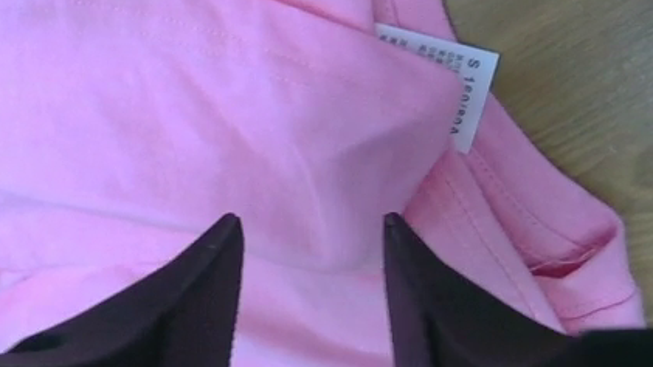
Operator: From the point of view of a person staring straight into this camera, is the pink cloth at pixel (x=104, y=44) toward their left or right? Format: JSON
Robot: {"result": "right"}
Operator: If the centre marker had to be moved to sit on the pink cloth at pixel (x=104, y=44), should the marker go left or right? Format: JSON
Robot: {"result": "left"}
